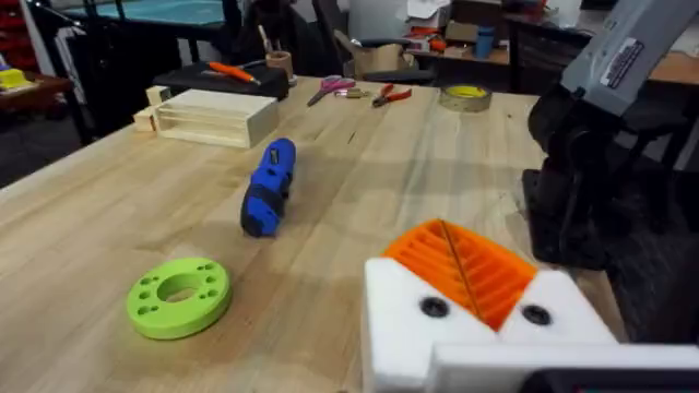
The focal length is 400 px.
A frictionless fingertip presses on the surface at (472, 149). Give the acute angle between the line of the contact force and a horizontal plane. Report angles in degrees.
roughly 90°

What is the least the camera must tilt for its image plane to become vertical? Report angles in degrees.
roughly 32°

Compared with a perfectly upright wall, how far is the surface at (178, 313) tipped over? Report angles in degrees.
roughly 85°

